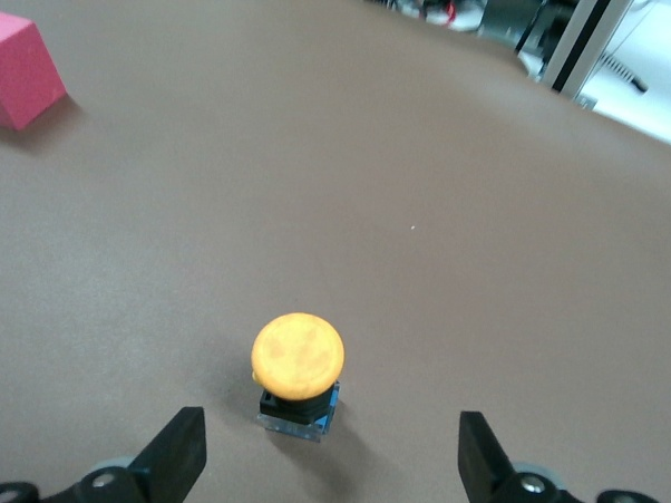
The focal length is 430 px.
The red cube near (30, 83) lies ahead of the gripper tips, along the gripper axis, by 18.4 cm.
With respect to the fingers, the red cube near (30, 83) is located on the left.
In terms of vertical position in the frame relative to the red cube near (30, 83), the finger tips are further down.
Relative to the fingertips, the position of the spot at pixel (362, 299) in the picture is higher.
